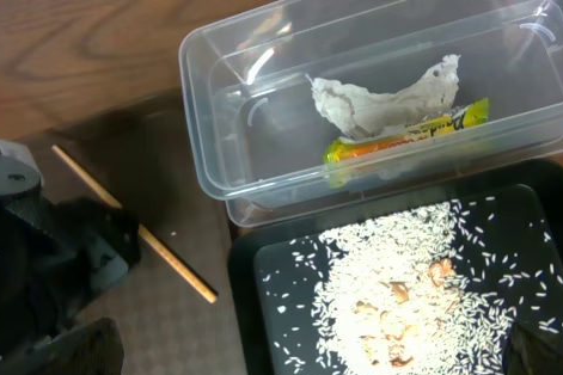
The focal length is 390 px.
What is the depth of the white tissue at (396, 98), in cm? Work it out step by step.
Actual span ≈ 11.8 cm
Edges: (319, 112), (457, 88)
Apparent span = √((457 - 319)² + (112 - 88)²) = 140 px
Distance from the camera = focal length × actual span / apparent span = 390 × 11.8 / 140 = 32.9 cm
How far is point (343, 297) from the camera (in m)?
0.331
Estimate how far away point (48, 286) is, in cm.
22.4
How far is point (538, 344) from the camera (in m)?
0.081
